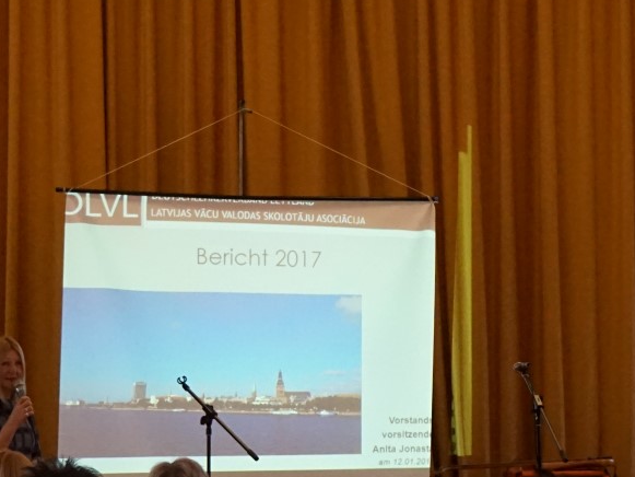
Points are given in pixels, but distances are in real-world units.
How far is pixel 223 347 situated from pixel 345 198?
94cm

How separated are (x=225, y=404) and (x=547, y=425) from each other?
1.61m

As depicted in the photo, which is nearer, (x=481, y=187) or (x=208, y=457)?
(x=208, y=457)

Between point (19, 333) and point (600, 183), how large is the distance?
3180mm

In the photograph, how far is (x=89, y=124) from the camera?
354 inches

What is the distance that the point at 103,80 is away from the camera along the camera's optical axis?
9.08 metres

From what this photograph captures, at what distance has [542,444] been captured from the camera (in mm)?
9332

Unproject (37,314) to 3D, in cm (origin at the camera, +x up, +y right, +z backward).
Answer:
(-38, -140, -886)

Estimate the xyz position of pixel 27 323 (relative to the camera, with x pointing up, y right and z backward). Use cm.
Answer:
(-42, -145, -887)

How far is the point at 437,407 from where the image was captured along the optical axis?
9.34 meters

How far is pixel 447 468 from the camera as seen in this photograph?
9.00m

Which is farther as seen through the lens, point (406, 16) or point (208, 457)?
point (406, 16)

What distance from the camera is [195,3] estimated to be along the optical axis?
30.2 ft

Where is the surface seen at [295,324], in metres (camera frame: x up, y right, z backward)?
(-0.41, -0.10, -8.44)

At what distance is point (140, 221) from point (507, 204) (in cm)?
212

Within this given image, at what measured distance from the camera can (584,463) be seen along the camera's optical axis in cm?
847

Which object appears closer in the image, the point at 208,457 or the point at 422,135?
the point at 208,457

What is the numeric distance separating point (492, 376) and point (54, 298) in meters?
2.34

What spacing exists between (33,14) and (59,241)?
3.79 feet

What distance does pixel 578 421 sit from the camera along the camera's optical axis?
940 centimetres

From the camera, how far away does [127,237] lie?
8337mm
